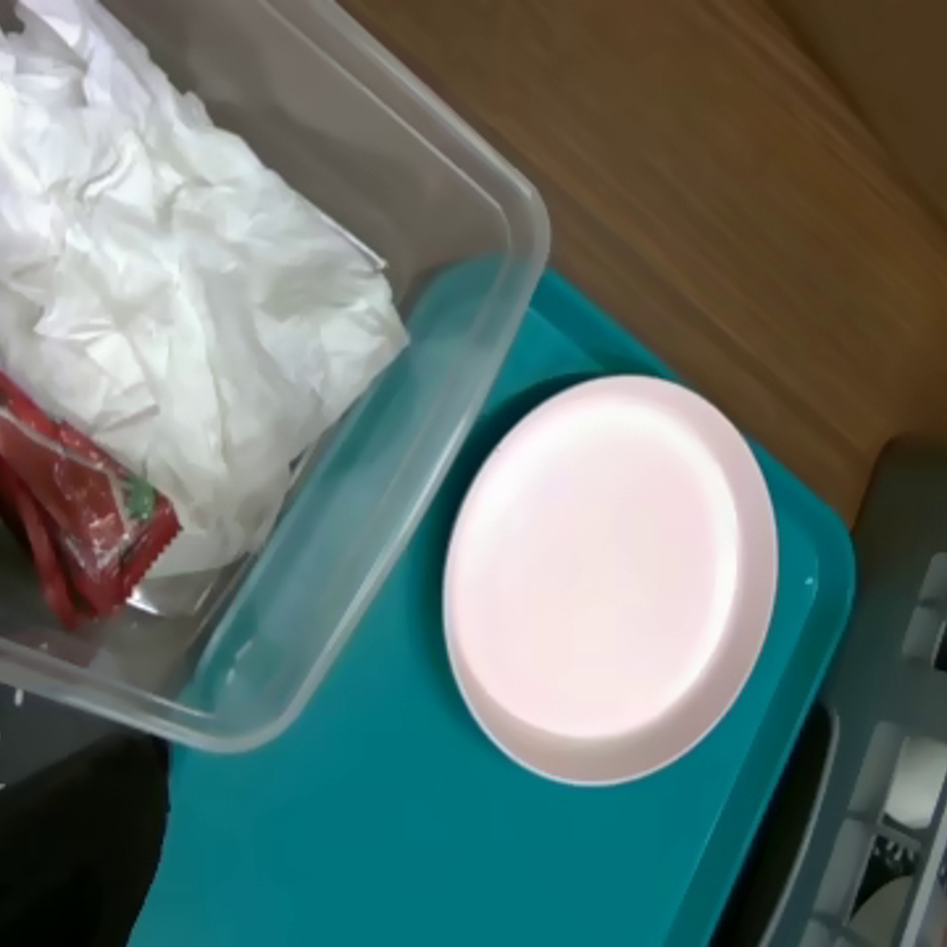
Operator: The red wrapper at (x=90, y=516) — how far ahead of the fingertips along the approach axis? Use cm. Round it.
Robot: 15 cm.
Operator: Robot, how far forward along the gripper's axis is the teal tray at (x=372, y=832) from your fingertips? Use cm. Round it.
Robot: 18 cm.
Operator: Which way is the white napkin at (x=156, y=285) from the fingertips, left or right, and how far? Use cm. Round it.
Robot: 13 cm left.
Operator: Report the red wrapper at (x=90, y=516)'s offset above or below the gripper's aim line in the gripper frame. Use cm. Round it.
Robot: 5 cm down.
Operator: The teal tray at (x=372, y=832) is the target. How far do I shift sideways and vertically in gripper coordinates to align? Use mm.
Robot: 86 mm left / 219 mm down.
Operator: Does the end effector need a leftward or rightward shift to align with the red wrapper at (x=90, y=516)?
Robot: Left.
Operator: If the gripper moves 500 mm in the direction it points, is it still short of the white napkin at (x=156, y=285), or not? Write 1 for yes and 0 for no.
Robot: 0
